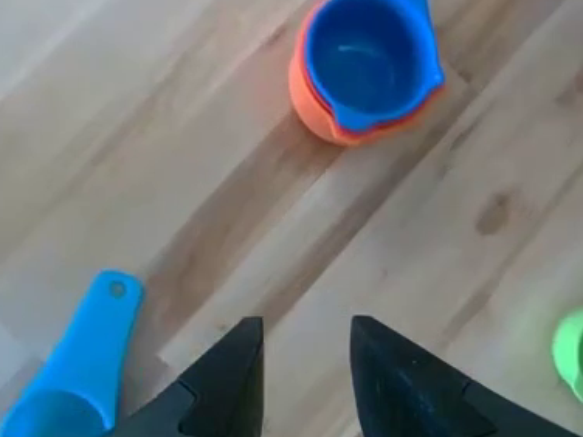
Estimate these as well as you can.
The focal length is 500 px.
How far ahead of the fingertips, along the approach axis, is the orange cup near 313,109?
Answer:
Close to 206mm.
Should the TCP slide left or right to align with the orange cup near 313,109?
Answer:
Pretty sure it's right.
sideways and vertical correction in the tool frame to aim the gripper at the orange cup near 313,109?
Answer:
You'd move 16mm to the right and 35mm up.
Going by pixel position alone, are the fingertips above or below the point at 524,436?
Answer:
In the picture, the fingertips are above the point at 524,436.
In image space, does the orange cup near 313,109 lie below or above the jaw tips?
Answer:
The orange cup near 313,109 appears above the jaw tips in the frame.
